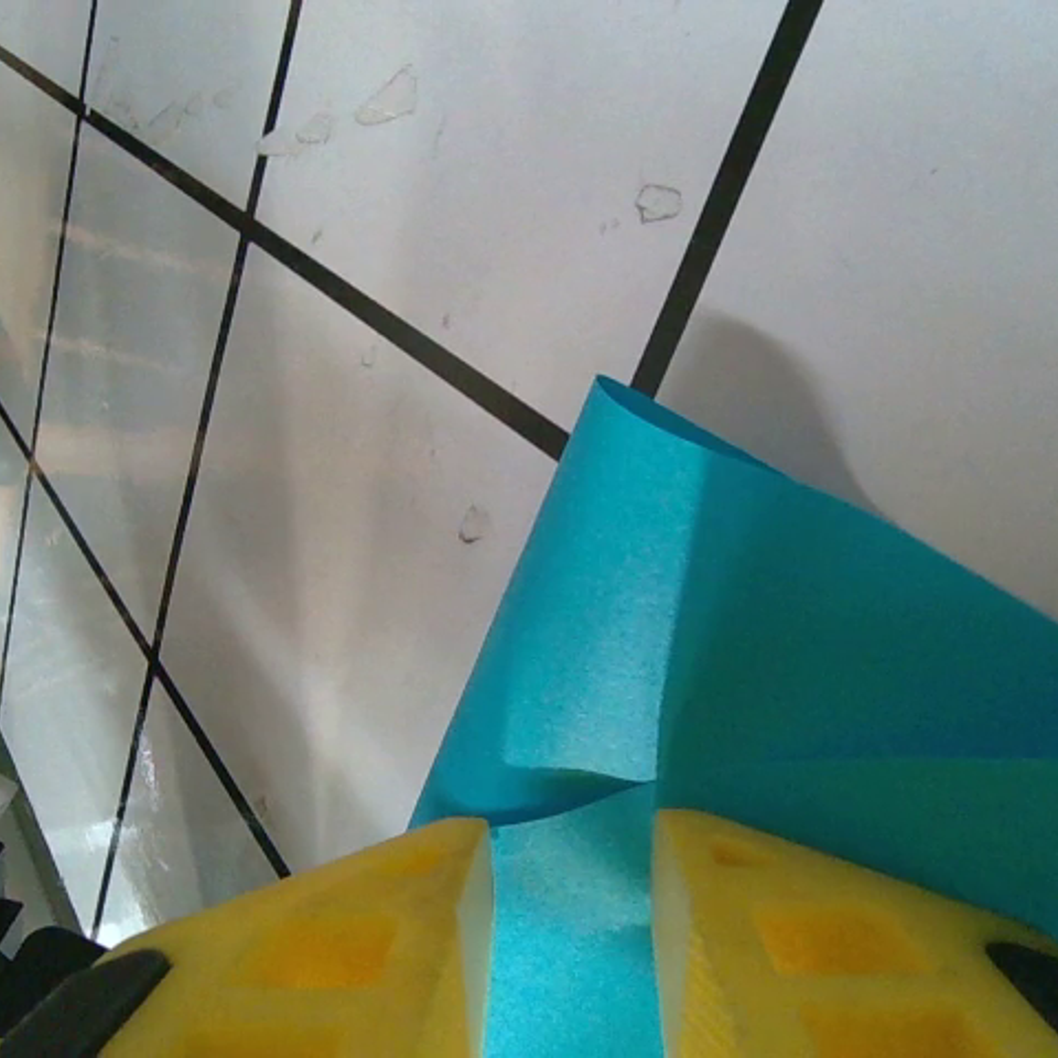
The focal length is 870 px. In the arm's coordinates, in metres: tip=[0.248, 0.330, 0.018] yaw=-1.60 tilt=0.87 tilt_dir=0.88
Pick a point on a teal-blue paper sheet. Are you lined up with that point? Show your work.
Teal-blue paper sheet: pixel (721, 640)
Going straight down, the gripper lands at: (594, 851)
Gap right in the image ~ 0.016 m
Gap up in the image ~ 0.023 m
Image right, in the arm's axes = (cos(yaw), sin(yaw)) = (cos(-1.60), sin(-1.60)) = (-0.029, -1.000)
Image up, in the arm's axes = (-sin(yaw), cos(yaw)) = (1.000, -0.029)
Move = gap right * image right + gap up * image up = 0.016 * (-0.029, -1.000) + 0.023 * (1.000, -0.029) = (0.023, -0.017) m
Target = tip + move = (0.248, 0.330) + (0.023, -0.017) = (0.271, 0.313) m
Length of the move = sqrt(0.023**2 + (-0.017)**2) = 0.029 m
Lined up (within 0.02 m)? 0.029 >= 0.02, so no
